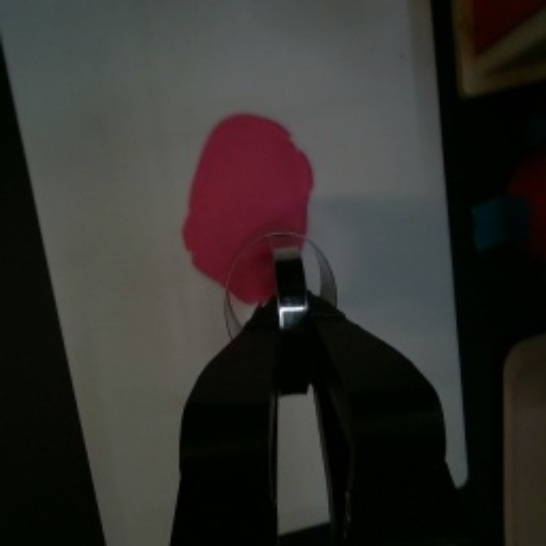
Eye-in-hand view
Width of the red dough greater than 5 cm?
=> yes
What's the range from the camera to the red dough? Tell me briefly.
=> 22.3 cm.
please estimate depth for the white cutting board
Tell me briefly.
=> Roughly 22.4 cm.
